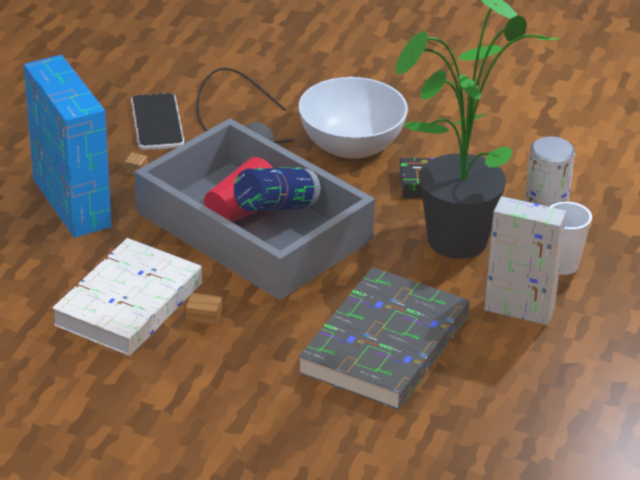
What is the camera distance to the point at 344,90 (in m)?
3.131

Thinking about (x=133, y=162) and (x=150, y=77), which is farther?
(x=150, y=77)

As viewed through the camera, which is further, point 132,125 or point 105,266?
point 132,125

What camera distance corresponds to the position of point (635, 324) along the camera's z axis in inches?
108.72

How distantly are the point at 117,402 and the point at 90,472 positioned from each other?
0.445 feet

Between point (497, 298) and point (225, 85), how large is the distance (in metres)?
0.708

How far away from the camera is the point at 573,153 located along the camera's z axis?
2.885 m

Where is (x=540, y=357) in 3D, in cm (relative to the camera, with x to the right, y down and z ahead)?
(30.5, 16.2, 270.0)

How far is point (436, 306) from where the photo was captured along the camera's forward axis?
2.737 meters

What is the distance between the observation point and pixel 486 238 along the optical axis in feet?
9.413

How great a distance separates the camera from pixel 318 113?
3116mm

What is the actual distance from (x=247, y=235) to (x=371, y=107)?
44.6 centimetres

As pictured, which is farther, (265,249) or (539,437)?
(265,249)

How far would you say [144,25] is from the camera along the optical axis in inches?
132.83

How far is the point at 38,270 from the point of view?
2.829 meters

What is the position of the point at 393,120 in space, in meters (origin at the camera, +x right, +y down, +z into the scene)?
(0.117, -0.190, 3.100)

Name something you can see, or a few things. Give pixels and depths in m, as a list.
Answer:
- block [204,308]: 2.731 m
- box [68,145]: 2.791 m

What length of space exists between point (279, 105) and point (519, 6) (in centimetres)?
53.6
